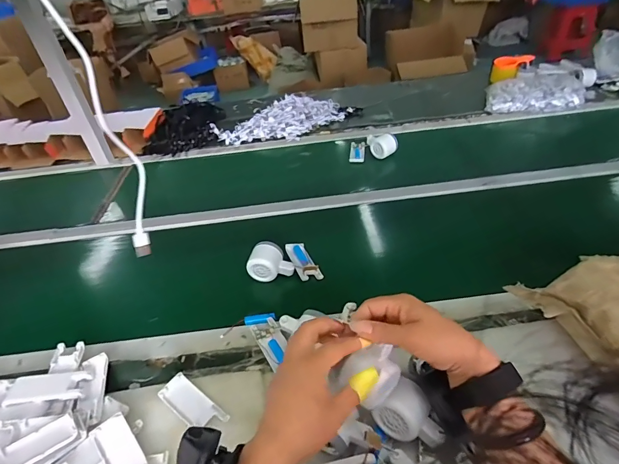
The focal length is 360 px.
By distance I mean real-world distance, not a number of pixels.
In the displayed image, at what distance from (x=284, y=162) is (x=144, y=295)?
52.0 centimetres

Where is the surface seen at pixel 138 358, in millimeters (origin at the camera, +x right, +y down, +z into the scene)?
(-261, 194, 550)

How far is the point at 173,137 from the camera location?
3.749 ft

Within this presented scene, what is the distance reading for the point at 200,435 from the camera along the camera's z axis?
11.89 inches

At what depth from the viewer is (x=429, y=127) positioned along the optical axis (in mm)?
1092

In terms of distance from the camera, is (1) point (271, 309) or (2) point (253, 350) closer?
(2) point (253, 350)

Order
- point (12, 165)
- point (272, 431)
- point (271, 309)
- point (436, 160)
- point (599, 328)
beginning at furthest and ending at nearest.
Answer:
point (436, 160) → point (12, 165) → point (271, 309) → point (599, 328) → point (272, 431)

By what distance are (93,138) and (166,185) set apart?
0.231 meters

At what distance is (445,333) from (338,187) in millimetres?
686

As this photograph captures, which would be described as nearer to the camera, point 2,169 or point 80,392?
point 80,392

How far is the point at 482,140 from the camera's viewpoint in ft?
4.746

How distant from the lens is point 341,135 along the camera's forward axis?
3.521 ft

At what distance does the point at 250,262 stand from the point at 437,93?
1160 mm

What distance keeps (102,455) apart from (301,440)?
0.281m

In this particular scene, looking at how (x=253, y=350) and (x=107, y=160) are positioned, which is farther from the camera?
(x=107, y=160)

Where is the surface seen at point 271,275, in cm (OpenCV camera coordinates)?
(-6.8, 7.8, 64.9)

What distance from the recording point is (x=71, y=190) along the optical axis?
1.525 m

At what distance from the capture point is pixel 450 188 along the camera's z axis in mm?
858

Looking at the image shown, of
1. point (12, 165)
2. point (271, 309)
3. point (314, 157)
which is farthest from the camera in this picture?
point (12, 165)

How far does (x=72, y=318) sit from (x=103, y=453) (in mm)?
338

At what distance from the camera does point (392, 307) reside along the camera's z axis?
0.381 meters

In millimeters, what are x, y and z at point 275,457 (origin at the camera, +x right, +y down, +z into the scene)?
(-29, 190, 303)

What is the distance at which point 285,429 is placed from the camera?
0.316m
